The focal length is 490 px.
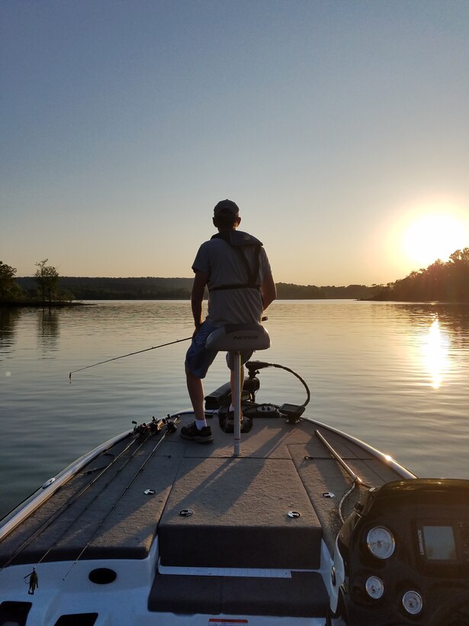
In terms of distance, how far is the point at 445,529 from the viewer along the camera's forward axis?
7.00 ft

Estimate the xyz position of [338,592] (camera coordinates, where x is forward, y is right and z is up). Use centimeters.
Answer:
(236, 50, -135)

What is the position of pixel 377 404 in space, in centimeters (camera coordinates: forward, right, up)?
(1238, 363, -231)

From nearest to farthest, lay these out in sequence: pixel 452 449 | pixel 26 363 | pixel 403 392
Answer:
pixel 452 449
pixel 403 392
pixel 26 363

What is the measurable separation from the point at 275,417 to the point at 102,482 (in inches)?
113

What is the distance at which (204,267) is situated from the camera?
4.60 meters

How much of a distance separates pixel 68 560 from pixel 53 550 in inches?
4.3

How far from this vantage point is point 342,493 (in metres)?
3.61

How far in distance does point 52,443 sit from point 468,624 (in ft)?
26.4

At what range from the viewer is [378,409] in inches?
465

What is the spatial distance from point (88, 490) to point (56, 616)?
1.21 meters

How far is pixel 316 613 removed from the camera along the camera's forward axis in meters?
2.70

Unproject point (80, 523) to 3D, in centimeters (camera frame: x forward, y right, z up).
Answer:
(312, -98, -134)

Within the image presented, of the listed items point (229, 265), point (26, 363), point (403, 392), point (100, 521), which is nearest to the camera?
point (100, 521)

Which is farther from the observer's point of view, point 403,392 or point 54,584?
point 403,392

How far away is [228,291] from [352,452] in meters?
1.98

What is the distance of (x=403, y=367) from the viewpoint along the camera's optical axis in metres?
19.0

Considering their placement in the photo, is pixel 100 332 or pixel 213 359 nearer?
pixel 213 359

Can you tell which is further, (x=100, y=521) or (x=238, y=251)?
(x=238, y=251)

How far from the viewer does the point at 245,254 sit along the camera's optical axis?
4.59 m

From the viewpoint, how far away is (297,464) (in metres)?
4.30

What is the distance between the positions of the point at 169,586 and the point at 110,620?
36 centimetres

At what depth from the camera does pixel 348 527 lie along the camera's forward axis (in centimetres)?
239
